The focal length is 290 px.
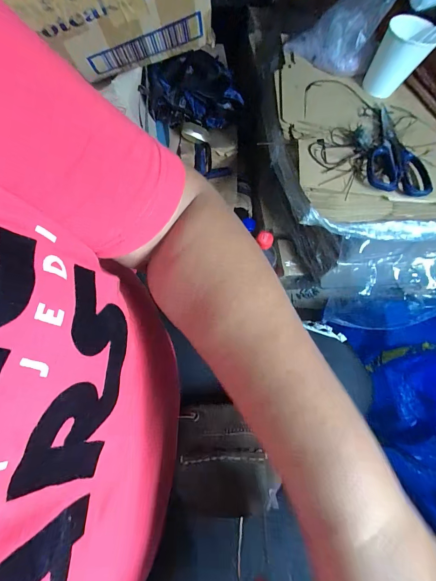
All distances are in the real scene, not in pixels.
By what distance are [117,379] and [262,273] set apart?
0.109m

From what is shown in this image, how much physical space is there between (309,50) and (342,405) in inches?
21.27

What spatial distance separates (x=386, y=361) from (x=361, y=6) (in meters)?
0.562

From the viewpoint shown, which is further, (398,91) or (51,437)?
(398,91)

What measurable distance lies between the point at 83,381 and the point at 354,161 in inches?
16.94

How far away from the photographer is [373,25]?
1.306ft

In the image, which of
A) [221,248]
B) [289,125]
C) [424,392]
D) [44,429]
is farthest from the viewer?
[424,392]

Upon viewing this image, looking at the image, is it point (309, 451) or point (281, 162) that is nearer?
point (309, 451)

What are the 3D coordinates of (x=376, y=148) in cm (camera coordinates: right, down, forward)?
(22.0, -20.3, 41.0)

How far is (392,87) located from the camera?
455 mm

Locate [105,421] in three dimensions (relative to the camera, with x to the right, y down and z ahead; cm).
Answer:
(-6.6, 7.4, 17.5)

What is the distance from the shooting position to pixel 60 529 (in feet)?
0.503

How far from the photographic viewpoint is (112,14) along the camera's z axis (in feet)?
0.979

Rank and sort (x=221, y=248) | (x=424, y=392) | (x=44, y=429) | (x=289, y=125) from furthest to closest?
(x=424, y=392) → (x=289, y=125) → (x=221, y=248) → (x=44, y=429)

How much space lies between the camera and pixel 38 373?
0.131 metres

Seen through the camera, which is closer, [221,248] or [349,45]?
[221,248]

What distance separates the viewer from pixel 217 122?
1.709 ft

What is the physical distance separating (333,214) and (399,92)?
0.791 feet

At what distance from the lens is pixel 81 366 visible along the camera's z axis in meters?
0.149

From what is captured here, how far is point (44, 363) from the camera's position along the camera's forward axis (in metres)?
0.133

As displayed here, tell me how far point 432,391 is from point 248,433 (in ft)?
1.182

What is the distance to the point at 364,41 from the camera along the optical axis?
0.414 meters

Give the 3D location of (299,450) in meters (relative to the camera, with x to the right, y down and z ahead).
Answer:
(0.037, 0.073, 0.150)
